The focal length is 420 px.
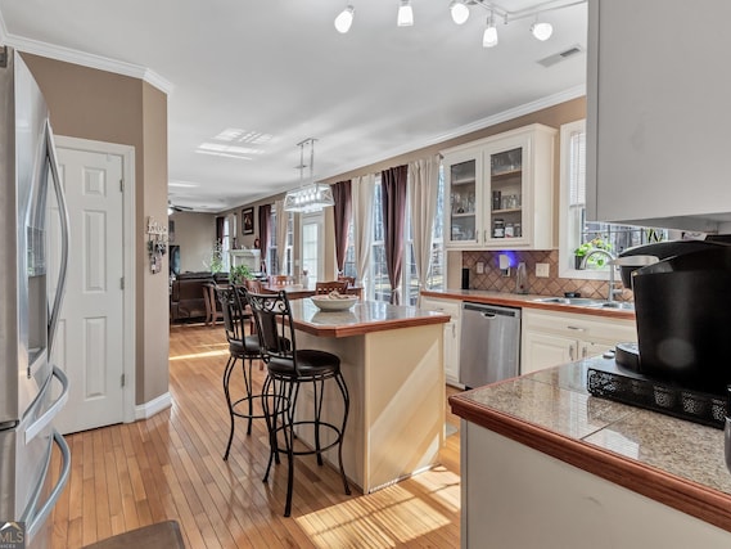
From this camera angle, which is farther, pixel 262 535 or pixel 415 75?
pixel 415 75

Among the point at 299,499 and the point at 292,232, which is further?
the point at 292,232

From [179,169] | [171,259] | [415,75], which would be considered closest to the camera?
[415,75]

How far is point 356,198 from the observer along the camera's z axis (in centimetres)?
612

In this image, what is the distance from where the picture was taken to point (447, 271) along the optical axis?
4.85 metres

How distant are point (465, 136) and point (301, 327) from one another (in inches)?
127

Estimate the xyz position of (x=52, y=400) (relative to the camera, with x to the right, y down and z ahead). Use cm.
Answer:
(-105, 42, 137)

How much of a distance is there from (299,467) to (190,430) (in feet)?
3.49

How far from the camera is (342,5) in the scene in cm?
237

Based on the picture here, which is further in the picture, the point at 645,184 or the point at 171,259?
the point at 171,259

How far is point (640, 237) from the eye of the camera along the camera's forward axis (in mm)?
3336

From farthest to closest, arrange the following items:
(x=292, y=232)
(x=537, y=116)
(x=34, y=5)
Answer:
(x=292, y=232)
(x=537, y=116)
(x=34, y=5)

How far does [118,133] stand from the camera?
10.4 feet

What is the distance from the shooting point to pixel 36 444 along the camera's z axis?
1.12 metres

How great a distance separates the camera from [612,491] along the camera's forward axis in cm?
80

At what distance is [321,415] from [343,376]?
0.44 metres

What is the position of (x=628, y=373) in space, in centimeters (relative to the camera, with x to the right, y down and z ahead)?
(67, 25, 108)

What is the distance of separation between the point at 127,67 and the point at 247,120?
4.42ft

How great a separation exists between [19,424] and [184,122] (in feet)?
13.7

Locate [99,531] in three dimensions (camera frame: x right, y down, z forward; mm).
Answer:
(-1276, 1233, 1969)

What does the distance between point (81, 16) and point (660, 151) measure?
10.2 ft

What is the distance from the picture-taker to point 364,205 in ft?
19.6

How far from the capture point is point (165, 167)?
11.6ft
